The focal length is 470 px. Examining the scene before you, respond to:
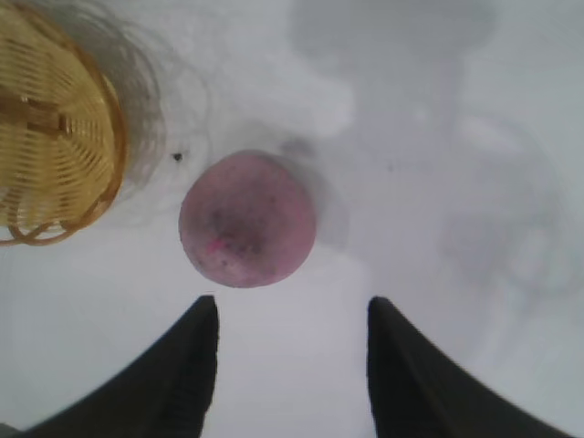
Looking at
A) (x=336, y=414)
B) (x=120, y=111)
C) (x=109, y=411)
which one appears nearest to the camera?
(x=109, y=411)

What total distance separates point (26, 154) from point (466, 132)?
0.214 metres

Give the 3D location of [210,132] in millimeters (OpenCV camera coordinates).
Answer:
(-41, -37, 229)

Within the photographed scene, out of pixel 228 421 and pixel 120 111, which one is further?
pixel 228 421

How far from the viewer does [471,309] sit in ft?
0.748

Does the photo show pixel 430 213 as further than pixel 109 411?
Yes

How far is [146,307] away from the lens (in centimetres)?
26.4

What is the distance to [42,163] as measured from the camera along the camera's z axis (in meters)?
0.239

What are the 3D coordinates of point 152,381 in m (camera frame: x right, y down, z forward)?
(-0.024, 0.030, 0.081)

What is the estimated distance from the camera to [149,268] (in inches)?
10.13

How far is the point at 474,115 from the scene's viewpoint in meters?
0.204

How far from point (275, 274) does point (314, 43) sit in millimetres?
104

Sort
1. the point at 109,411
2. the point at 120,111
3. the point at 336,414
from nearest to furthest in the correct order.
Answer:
the point at 109,411 → the point at 120,111 → the point at 336,414

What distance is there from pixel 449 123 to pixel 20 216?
210 mm

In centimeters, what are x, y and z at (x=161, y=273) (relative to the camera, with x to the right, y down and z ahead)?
(-7.3, 3.5, 25.7)

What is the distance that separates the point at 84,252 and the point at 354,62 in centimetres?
17.8

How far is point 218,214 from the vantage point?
0.628 feet

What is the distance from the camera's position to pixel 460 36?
0.198m

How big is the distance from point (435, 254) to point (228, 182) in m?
0.104

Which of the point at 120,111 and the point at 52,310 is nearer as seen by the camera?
the point at 120,111

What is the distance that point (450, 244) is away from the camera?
22.1 cm

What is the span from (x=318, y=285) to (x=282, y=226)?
0.056 m

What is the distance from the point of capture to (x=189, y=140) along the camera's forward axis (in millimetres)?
232
